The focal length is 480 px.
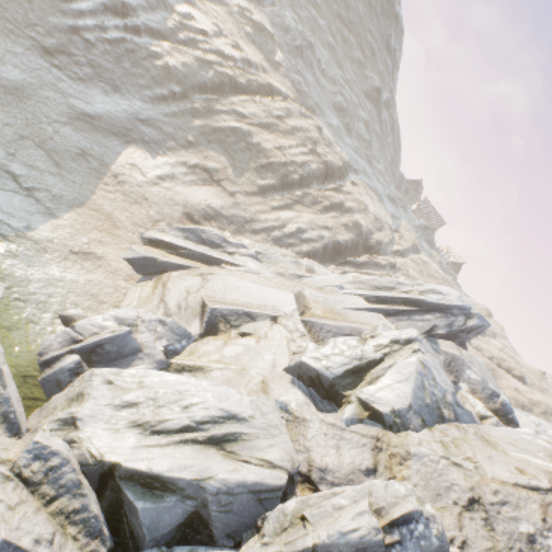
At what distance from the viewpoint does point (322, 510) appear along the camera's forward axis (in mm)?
10369

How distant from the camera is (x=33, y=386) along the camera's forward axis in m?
13.9

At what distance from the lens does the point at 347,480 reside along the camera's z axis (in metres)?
12.4

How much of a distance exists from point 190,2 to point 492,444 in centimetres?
4137

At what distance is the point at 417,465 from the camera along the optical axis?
13048mm

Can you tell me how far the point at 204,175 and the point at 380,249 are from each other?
58.5ft

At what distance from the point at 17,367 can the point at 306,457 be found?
8.73 meters

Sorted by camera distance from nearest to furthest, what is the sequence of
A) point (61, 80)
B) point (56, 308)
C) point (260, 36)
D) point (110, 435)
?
point (110, 435) < point (56, 308) < point (61, 80) < point (260, 36)

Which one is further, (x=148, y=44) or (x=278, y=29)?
(x=278, y=29)

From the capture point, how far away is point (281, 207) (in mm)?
35042

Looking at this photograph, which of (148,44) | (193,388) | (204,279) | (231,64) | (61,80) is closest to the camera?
(193,388)

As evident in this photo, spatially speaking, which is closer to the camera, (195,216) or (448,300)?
(448,300)

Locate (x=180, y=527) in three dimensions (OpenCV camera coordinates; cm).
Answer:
(-212, 559, 1035)

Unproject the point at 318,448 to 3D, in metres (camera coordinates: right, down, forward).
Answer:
(1.22, 4.89, 13.22)

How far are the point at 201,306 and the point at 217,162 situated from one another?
52.7ft

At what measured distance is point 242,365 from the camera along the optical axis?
16.9 meters

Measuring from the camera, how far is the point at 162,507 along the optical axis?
10074mm

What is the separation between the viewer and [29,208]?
1986 cm

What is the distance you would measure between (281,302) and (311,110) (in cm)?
3761

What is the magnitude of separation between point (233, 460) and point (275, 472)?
113cm

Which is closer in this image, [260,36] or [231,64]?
[231,64]

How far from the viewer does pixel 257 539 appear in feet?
34.0

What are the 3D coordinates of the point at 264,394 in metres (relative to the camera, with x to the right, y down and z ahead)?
(-0.36, 3.95, 15.66)
